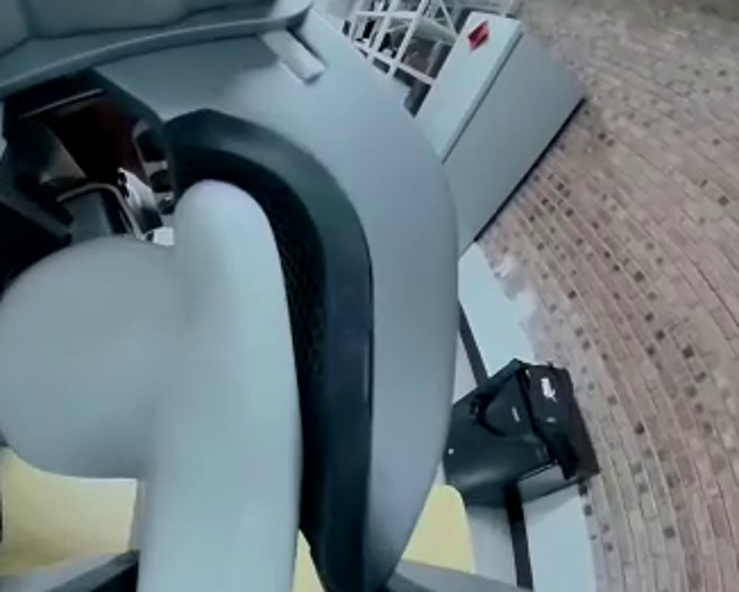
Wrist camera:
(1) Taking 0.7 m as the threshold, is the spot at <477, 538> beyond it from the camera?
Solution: Yep.
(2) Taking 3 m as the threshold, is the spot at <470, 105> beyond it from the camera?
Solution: Nope.
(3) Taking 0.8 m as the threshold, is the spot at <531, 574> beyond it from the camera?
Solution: Yep.
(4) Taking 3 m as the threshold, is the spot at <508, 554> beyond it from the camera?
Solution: Nope.
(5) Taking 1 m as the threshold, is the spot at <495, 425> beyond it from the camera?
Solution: Yep.
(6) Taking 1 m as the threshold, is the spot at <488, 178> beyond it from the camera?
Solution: Yep.
